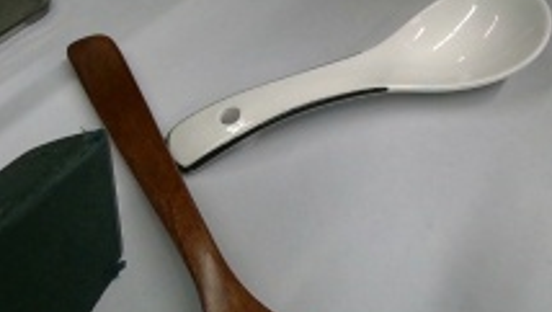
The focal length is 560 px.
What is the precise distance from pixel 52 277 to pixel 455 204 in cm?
11.7

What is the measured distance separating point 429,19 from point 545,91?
4.9cm

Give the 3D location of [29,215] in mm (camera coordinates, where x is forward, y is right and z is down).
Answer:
(71, -29, 7)

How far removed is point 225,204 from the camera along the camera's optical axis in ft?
0.529

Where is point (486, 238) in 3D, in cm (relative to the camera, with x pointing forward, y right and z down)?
(15.4, 5.9, 2.3)

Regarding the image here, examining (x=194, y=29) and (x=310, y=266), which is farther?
(x=194, y=29)

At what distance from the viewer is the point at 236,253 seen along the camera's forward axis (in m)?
0.152

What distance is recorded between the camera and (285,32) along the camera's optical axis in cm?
20.6

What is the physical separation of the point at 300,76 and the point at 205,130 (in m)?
0.034

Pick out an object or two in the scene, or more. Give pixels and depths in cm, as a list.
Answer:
- wooden spoon [189,241]: 14.2 cm

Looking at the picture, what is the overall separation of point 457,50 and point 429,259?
0.254 feet

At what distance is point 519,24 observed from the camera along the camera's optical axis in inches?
7.25

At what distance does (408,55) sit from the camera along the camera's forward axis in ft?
0.605

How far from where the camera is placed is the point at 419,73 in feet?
0.589

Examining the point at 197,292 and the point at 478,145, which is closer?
the point at 197,292

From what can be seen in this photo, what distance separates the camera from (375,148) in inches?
6.84

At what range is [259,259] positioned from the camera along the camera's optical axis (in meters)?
0.151

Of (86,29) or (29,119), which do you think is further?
(86,29)
